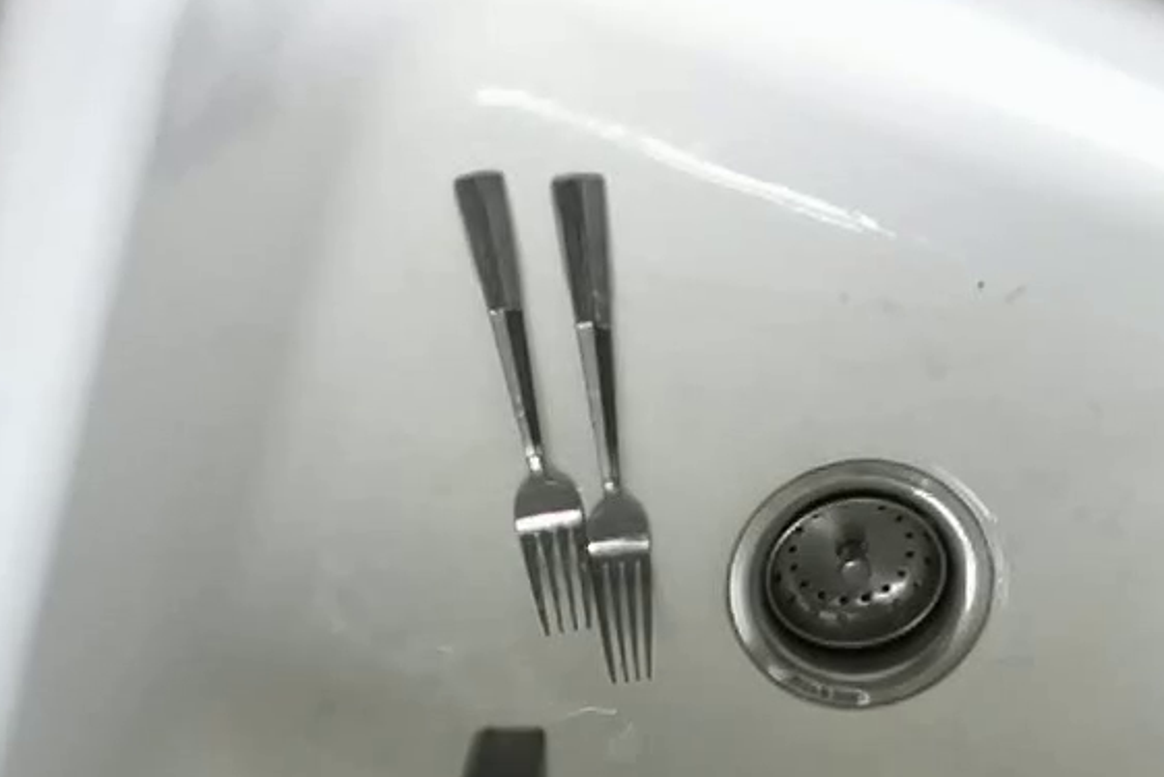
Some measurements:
width of the drain? -> Approximately 0.112 m
Tell me the distance from the camera to the drain. -> Approximately 0.657 m
